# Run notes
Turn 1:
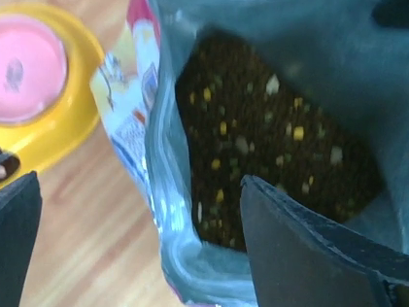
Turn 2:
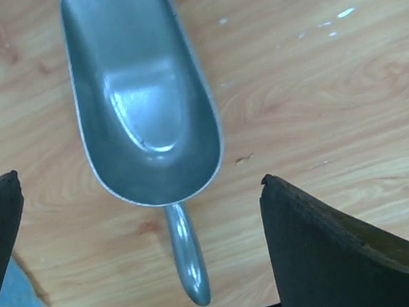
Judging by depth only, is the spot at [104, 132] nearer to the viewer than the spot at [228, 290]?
yes
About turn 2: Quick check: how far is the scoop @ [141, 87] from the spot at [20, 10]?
3.4 inches
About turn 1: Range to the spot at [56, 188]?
19.3 inches
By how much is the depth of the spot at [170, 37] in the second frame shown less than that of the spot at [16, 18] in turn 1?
8.9 inches
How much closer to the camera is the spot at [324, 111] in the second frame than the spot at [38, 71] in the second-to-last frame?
7.6 inches
